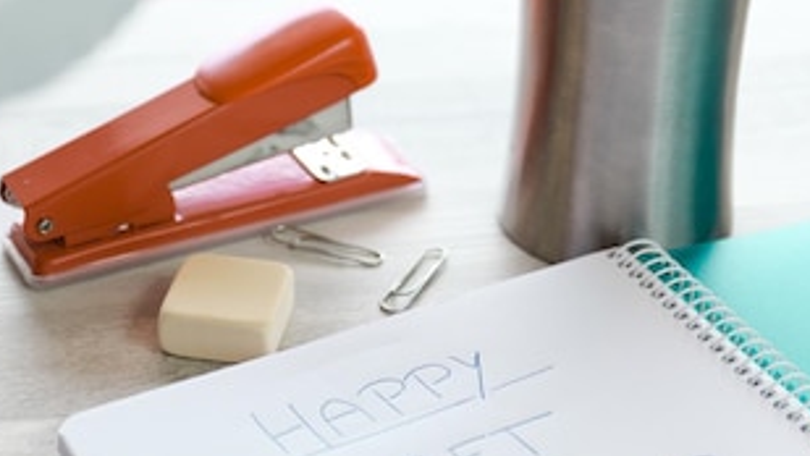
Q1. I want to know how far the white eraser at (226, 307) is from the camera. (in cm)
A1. It's roughly 84.7 cm from the lens.

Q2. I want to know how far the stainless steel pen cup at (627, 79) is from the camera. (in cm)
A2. It's roughly 87.2 cm from the lens.

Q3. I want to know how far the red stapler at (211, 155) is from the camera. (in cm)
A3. It's roughly 90.2 cm from the lens.

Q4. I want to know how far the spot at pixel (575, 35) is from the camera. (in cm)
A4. It's roughly 87.3 cm from the lens.

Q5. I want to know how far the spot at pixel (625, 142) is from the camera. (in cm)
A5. It's roughly 88.3 cm from the lens.

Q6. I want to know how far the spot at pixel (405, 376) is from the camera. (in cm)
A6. It's roughly 82.9 cm from the lens.

